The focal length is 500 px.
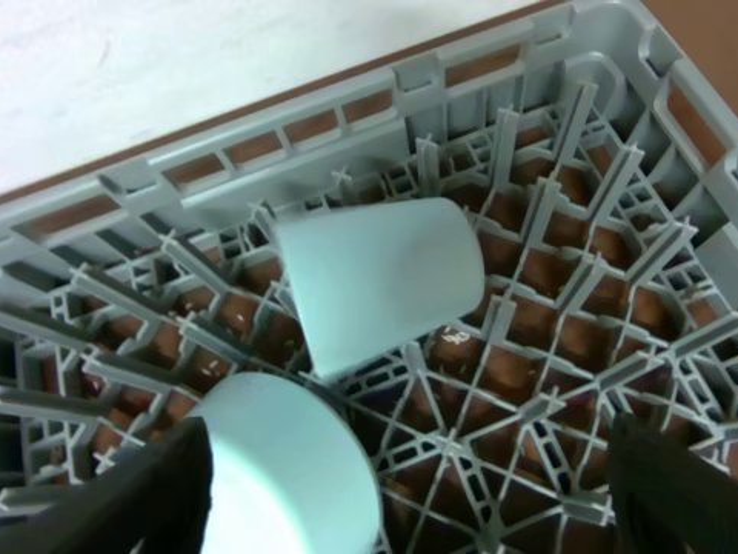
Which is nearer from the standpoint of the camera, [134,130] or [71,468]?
[71,468]

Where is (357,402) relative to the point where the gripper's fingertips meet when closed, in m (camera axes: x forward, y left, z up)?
(0.229, 0.015, -0.046)

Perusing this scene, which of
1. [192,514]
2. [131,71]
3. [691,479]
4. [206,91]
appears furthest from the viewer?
[206,91]

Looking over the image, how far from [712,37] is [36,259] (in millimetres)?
543

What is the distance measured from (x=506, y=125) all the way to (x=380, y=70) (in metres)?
0.084

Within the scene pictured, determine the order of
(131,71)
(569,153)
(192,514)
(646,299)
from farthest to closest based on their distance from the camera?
(131,71) → (569,153) → (646,299) → (192,514)

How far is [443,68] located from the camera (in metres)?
0.310

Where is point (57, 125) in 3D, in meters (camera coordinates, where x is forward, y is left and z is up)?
(0.397, 0.235, 0.115)

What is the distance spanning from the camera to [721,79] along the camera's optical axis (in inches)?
14.65

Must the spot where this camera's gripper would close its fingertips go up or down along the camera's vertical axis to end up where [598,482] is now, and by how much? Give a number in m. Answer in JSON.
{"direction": "down", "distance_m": 0.087}

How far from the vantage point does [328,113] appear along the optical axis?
321 millimetres

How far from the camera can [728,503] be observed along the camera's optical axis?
0.058 metres

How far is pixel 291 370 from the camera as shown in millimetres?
337

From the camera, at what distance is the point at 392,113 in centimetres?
33.4

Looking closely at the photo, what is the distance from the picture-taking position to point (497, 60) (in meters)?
0.334

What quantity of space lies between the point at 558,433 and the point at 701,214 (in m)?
0.170

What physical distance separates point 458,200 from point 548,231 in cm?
6.8

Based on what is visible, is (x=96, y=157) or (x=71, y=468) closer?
(x=71, y=468)

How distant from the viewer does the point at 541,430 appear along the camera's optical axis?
0.298 m

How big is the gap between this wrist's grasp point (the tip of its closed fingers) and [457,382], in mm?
220

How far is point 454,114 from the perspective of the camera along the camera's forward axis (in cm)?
35.6

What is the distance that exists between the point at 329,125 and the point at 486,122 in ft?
0.406

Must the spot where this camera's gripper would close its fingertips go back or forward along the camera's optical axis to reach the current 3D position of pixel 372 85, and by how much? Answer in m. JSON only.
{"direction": "forward", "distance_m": 0.211}

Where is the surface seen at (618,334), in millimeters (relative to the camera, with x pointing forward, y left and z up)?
(302, -158, -36)

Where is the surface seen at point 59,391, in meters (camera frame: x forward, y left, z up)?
(0.363, 0.213, -0.079)

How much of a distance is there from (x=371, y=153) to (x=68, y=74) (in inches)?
8.58

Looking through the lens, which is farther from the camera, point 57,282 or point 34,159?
point 34,159
